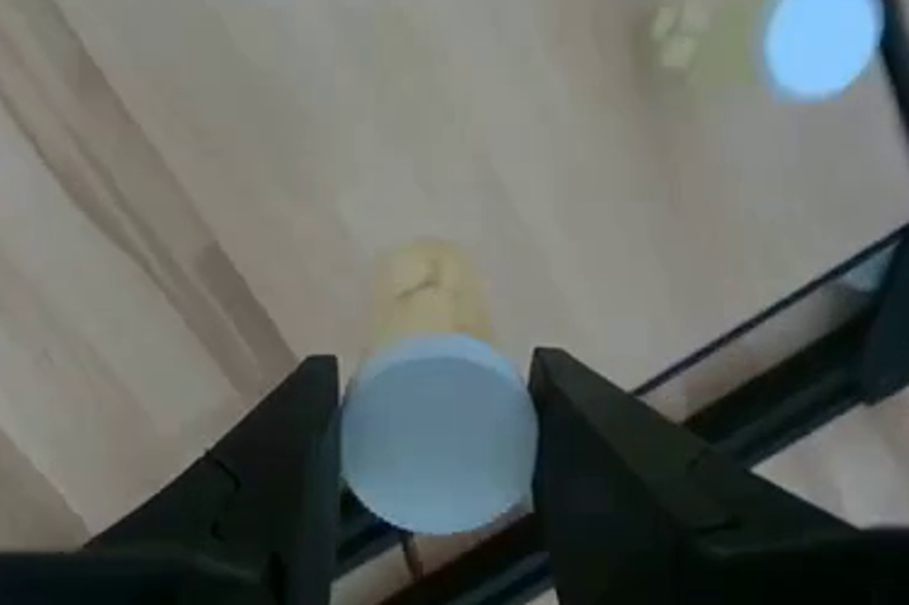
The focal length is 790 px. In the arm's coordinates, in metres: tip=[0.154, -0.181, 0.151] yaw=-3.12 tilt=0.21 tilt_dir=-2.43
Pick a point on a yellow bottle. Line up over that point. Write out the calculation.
Yellow bottle: pixel (433, 431)
Where the gripper would land: (418, 389)
Gap right in the picture ~ -0.001 m
Gap up in the picture ~ 0.000 m
Picture right, in the arm's axes = (cos(yaw), sin(yaw)) = (cos(-3.12), sin(-3.12)) = (-1.000, -0.022)
Picture up, in the arm's axes = (-sin(yaw), cos(yaw)) = (0.022, -1.000)
Move = gap right * picture right + gap up * picture up = -0.001 * (-1.000, -0.022) + 0.000 * (0.022, -1.000) = (0.001, 0.000) m
New position = tip + move = (0.154, -0.181) + (0.001, 0.000) = (0.155, -0.181) m
Length of the move = sqrt(0.001**2 + 0.000**2) = 0.001 m
Already lined up (within 0.02 m)? 0.001 < 0.02, so yes
